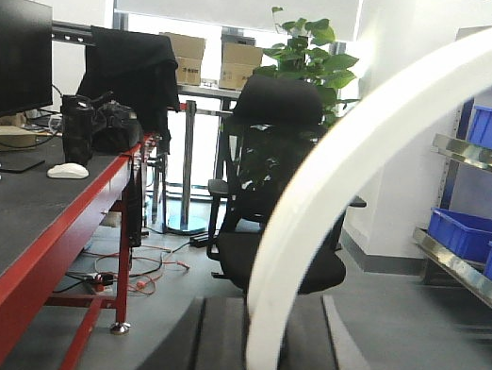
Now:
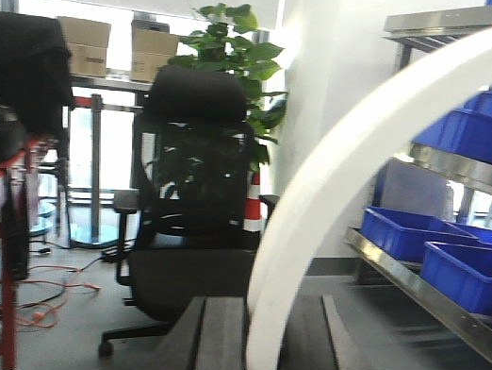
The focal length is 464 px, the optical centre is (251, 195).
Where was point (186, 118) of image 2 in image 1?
[269, 121]
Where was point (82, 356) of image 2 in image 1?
[174, 318]
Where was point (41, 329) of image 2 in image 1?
[143, 295]
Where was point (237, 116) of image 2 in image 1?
[313, 120]
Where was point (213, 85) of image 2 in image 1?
[294, 92]
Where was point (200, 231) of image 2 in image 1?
hidden
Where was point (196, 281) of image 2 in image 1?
hidden
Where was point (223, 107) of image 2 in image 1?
[302, 111]
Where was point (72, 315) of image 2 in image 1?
[165, 287]
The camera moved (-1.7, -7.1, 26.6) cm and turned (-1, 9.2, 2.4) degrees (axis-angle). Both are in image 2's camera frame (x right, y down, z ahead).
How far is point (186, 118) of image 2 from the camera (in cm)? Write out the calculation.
Same point in image 1: (269, 121)
Lens distortion: small
Corrected for the turn = (269, 121) rotated by (1, -9.2, -2.4) degrees = (191, 113)
Parallax in x = 191 - 186 = 5 px, too small to triangulate
Depth: about 191.3 cm
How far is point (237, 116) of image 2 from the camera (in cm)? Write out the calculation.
Same point in image 1: (313, 120)
Lens distortion: small
Corrected for the turn = (313, 120) rotated by (1, -9.2, -2.4) degrees = (235, 111)
Parallax in y = 111 - 116 = -5 px, too small to triangulate
Depth: about 195.9 cm
